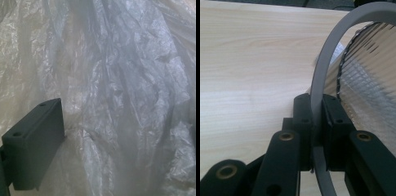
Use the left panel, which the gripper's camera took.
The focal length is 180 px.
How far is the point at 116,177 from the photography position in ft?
0.268

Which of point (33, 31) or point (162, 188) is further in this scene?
point (33, 31)

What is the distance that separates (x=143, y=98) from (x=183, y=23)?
0.089 m

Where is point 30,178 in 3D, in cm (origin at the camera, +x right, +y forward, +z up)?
(-2.6, 7.1, -3.1)

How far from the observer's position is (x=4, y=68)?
12.1cm

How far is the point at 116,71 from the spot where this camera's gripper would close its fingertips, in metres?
0.031

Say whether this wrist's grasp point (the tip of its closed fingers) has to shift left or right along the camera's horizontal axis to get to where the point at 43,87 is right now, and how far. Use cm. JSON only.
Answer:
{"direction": "left", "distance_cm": 5.2}

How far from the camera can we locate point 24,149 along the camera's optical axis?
67 mm

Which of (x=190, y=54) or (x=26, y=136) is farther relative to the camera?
(x=190, y=54)

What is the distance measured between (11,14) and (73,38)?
0.061 meters

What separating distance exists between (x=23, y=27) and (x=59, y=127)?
0.354ft

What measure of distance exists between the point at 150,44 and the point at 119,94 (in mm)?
58

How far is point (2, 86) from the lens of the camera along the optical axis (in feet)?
0.366

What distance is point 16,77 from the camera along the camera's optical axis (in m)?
0.116

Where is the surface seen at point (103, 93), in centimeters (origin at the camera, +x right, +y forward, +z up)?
(0.3, 10.4, 0.3)

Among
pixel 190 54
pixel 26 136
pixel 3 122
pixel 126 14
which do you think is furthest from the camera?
pixel 126 14

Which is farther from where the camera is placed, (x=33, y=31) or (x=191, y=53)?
(x=33, y=31)

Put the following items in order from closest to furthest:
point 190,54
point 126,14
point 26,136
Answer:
point 26,136 < point 190,54 < point 126,14

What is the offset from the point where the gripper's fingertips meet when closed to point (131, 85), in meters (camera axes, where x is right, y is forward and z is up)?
(-0.001, -0.006, 0.014)

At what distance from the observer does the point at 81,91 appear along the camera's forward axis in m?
0.105

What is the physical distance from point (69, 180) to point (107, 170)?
18mm

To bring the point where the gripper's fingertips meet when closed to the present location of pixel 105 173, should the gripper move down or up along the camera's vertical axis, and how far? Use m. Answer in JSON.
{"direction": "down", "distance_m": 0.029}

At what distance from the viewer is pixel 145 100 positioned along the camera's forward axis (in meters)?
0.099

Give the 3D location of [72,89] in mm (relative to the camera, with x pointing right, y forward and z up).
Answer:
(-15, 107, 5)

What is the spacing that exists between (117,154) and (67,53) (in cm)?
8.9

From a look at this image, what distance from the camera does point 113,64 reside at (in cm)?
13.1

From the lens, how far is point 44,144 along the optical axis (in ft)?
0.256
